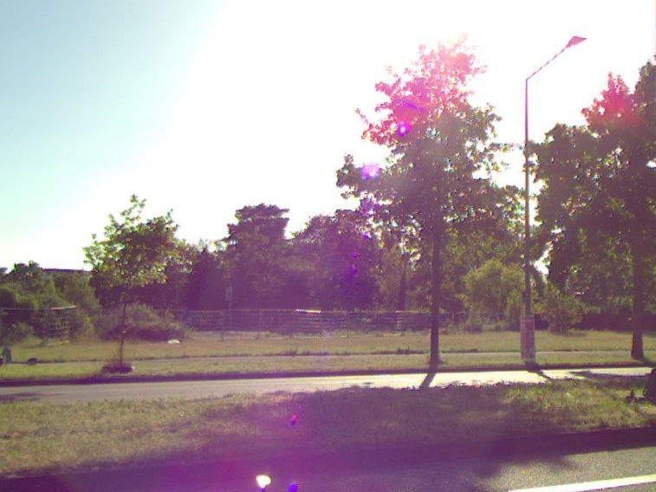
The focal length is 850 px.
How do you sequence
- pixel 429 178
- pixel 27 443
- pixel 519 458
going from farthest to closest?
pixel 429 178 → pixel 519 458 → pixel 27 443

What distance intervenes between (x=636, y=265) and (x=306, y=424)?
1116 inches

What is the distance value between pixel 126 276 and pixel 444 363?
9761 millimetres

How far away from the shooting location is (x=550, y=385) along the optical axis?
42.7 feet

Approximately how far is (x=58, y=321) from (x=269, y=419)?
4174 centimetres

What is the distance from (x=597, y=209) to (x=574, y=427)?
23.3m

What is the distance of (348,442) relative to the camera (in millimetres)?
7851

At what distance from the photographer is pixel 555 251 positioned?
3121 centimetres

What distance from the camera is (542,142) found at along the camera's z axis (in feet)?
107

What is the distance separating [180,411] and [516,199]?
2027 cm

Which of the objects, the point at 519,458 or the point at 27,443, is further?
the point at 519,458

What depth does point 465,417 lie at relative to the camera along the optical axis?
9022 millimetres

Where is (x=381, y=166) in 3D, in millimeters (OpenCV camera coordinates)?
(1727, -2421, 27357)

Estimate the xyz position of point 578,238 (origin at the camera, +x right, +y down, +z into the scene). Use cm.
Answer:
(965, -27, 3278)

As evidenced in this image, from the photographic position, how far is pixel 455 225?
26974 mm

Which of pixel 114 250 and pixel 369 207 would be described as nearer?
pixel 114 250

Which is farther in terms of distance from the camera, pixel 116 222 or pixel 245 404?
pixel 116 222

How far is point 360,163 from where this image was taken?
89.9 feet

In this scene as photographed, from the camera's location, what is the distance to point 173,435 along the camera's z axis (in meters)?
7.80

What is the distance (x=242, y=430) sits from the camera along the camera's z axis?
8.03 m

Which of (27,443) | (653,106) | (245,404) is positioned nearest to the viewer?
(27,443)

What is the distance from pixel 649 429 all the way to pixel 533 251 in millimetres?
21651

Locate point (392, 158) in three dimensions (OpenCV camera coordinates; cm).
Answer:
(194, -252, 2569)
